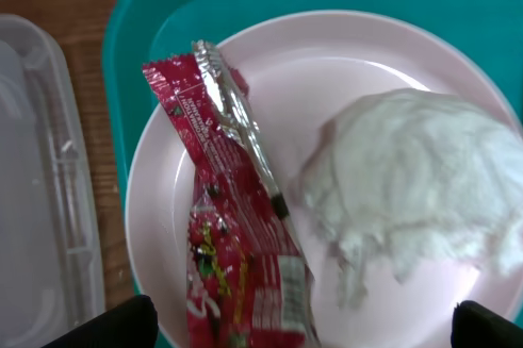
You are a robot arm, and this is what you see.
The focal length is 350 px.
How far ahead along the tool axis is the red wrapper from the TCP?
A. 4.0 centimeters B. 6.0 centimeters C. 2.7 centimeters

B

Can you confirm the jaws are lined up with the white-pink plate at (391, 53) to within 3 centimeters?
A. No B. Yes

A

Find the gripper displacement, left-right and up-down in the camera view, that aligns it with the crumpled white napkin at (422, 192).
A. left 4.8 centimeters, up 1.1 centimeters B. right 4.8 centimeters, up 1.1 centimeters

B

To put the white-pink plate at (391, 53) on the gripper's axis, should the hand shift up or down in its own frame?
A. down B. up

B

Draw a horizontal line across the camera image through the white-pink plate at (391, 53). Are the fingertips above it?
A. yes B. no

B

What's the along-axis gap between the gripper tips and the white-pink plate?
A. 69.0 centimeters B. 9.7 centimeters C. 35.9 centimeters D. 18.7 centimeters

B

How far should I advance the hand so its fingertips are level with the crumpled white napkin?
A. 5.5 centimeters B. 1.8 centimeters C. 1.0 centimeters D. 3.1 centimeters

A

